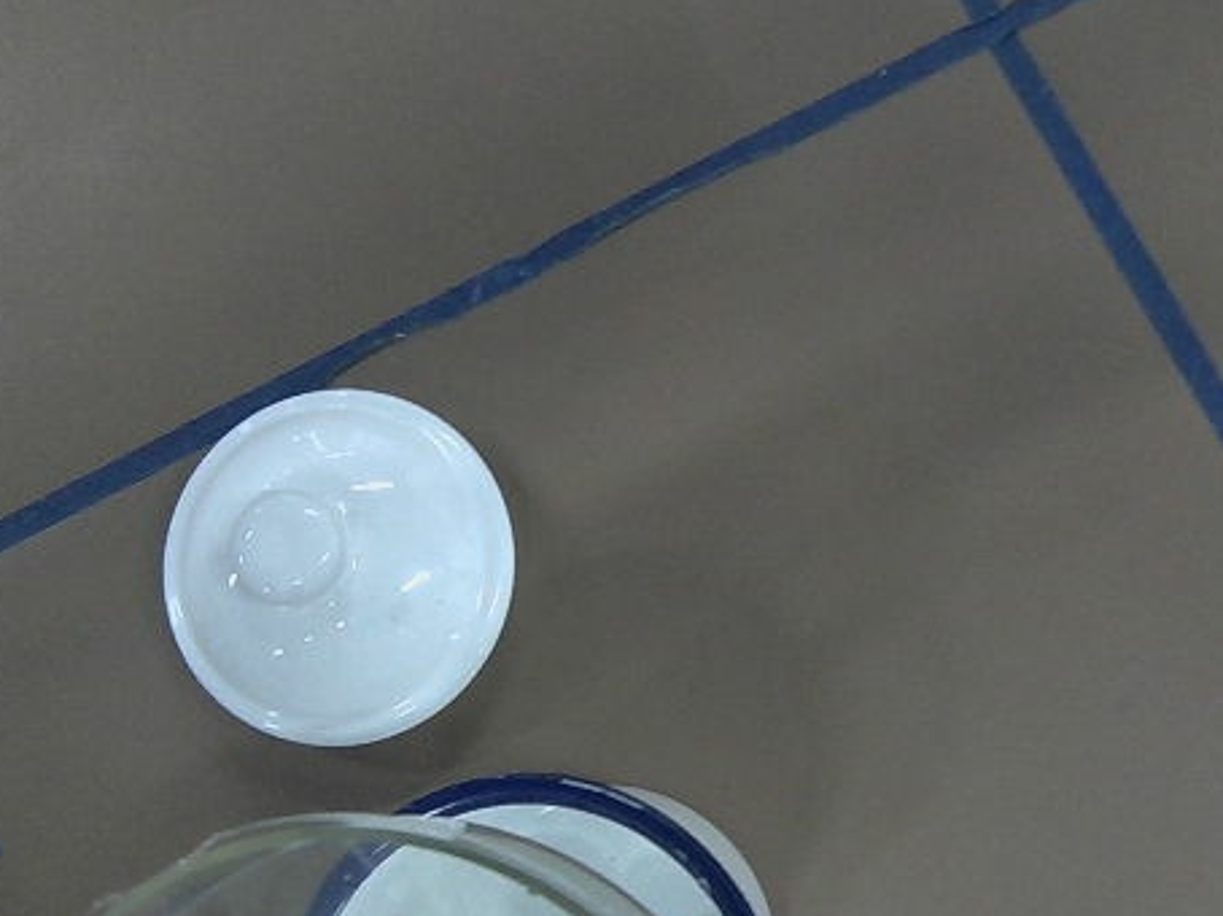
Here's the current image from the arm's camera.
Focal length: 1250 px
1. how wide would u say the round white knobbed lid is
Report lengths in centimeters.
10.4
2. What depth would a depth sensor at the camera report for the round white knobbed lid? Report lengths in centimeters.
34.7
